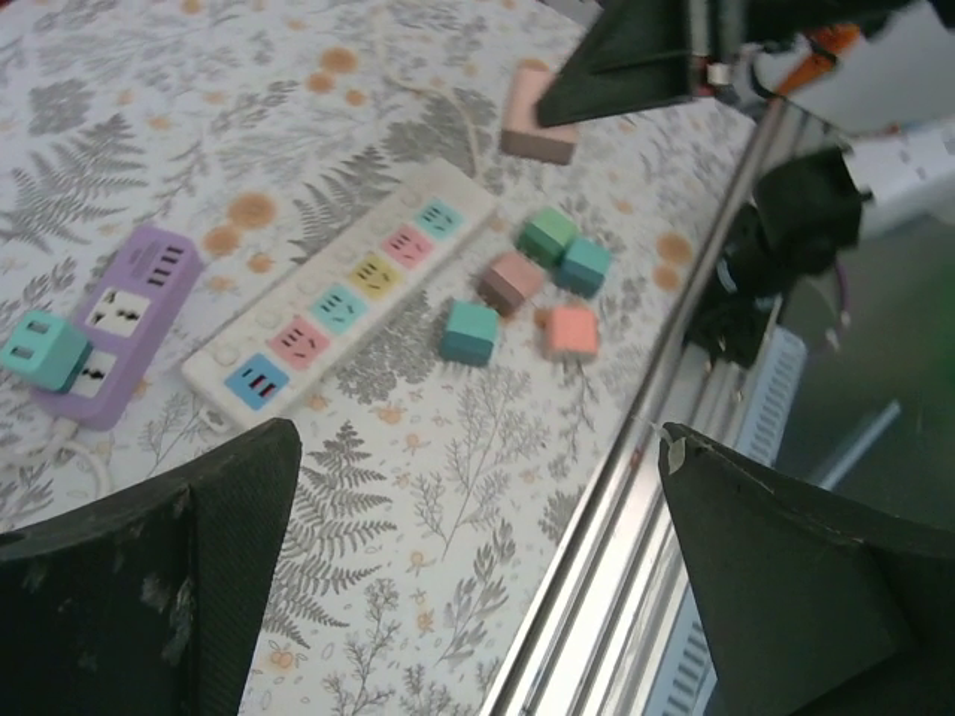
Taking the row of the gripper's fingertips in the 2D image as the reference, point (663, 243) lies above it.
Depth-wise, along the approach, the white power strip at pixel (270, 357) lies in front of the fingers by 19.7 cm.
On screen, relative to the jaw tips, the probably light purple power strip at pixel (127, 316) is higher.
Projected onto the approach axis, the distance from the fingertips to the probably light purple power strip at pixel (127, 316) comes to 21.3 cm.
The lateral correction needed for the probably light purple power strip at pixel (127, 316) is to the left.
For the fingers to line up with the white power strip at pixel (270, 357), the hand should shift 15.3 cm to the left.
